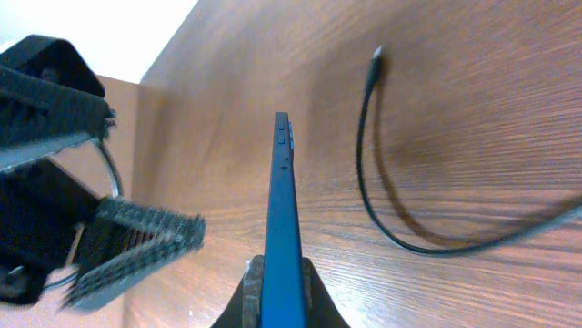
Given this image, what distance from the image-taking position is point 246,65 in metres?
0.383

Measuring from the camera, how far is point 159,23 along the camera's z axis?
0.625 metres

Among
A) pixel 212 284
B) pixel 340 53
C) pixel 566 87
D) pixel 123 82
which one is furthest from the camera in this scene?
pixel 123 82

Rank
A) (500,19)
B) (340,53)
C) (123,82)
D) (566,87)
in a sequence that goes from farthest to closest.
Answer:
(123,82), (340,53), (500,19), (566,87)

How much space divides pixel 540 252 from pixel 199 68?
1.680 ft

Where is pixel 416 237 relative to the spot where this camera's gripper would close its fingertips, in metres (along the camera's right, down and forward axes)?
(0.081, 0.012, 0.091)

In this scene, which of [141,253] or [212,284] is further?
[212,284]

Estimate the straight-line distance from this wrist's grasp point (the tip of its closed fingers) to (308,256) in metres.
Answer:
0.172

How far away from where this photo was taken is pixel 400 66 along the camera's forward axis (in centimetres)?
20.7

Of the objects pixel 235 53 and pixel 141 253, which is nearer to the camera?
pixel 141 253

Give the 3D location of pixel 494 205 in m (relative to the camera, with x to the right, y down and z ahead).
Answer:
(0.109, 0.022, 0.155)

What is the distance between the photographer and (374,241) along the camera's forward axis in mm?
210

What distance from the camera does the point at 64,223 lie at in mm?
175

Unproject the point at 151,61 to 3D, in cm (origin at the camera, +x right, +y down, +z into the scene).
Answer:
(-35.9, -26.6, 77.1)

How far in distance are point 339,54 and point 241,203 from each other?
8.02 inches

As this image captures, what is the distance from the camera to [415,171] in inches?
7.52

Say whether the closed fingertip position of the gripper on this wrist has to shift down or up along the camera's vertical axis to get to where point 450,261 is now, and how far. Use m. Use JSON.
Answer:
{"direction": "down", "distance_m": 0.022}

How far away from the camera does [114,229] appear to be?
181 millimetres

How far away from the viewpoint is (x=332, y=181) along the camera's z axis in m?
0.247

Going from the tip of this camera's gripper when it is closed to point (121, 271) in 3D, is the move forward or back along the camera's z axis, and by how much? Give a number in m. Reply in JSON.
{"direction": "forward", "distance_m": 0.067}

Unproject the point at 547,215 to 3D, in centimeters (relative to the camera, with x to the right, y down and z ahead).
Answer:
(12.2, 2.5, 13.8)

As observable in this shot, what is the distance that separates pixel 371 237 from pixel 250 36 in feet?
0.970

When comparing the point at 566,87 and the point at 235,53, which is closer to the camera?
the point at 566,87

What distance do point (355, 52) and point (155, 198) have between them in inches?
22.26

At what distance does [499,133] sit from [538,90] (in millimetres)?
26

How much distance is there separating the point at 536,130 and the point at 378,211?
101 mm

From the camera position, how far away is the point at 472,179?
6.47 inches
